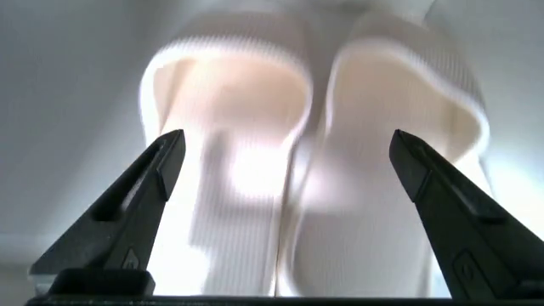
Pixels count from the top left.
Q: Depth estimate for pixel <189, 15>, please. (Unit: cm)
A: It's about 24.2 cm away.
